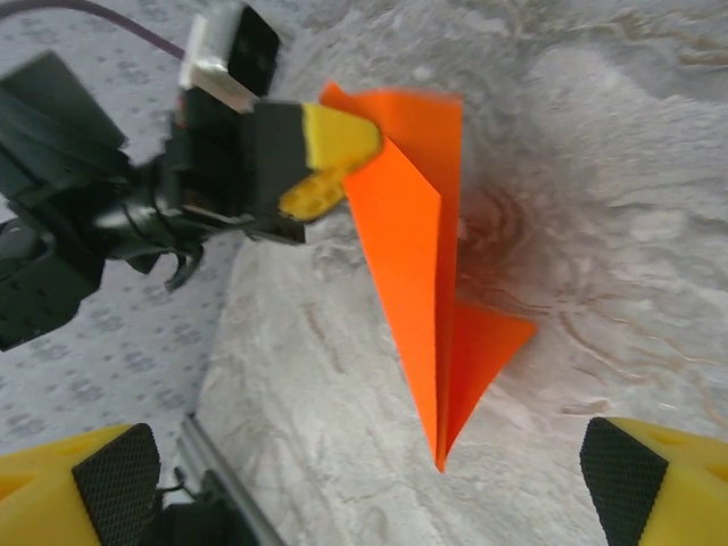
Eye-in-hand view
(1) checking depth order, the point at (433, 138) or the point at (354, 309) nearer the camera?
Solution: the point at (433, 138)
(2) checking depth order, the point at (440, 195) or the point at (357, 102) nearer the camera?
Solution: the point at (440, 195)
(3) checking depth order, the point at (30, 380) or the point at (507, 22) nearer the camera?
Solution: the point at (507, 22)
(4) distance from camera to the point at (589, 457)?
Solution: 9.1 centimeters
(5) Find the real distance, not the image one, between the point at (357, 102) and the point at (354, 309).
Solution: 20.4 centimeters
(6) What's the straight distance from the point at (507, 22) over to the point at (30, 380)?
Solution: 78.2 centimeters
